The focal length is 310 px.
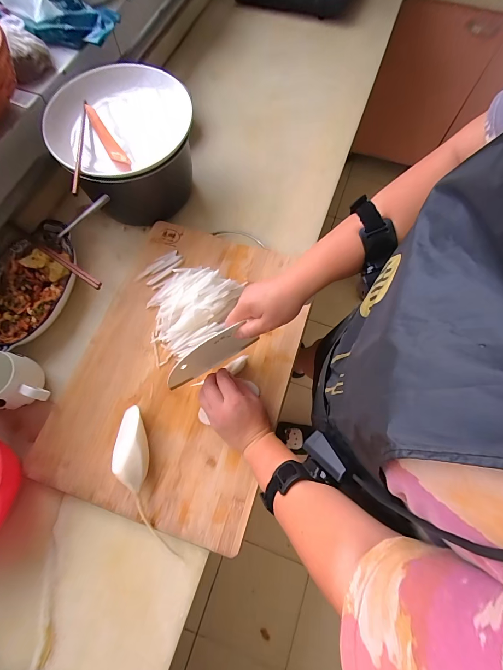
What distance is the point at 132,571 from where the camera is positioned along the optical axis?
0.426m

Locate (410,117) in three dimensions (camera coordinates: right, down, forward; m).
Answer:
(0.699, -0.959, 1.367)

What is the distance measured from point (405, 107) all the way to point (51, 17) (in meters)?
1.315

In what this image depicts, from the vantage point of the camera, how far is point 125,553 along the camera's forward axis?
434mm

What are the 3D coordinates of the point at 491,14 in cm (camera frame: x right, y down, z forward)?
(85.4, -114.0, 110.4)

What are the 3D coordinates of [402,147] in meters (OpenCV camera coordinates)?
(0.738, -0.914, 1.516)

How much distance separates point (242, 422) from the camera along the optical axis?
0.416 m

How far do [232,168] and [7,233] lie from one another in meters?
0.454

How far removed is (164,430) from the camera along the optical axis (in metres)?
0.473

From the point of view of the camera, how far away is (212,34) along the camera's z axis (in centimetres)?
92.3

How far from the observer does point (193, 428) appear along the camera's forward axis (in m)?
0.474

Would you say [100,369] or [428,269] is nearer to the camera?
[428,269]

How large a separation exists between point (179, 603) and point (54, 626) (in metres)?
0.165

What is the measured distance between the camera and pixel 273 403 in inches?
19.18

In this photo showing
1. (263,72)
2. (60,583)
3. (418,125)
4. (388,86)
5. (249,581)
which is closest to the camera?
(60,583)

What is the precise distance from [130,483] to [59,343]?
28.4 centimetres

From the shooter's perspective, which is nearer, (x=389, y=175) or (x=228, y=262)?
(x=228, y=262)

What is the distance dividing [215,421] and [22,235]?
1.670 ft

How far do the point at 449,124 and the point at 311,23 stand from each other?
2.955ft

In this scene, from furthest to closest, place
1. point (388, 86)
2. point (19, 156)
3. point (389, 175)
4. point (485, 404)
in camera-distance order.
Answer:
point (389, 175) > point (388, 86) > point (19, 156) > point (485, 404)

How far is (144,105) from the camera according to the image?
0.584m

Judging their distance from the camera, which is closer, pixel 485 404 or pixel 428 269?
pixel 485 404

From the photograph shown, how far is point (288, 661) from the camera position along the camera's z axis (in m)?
0.986
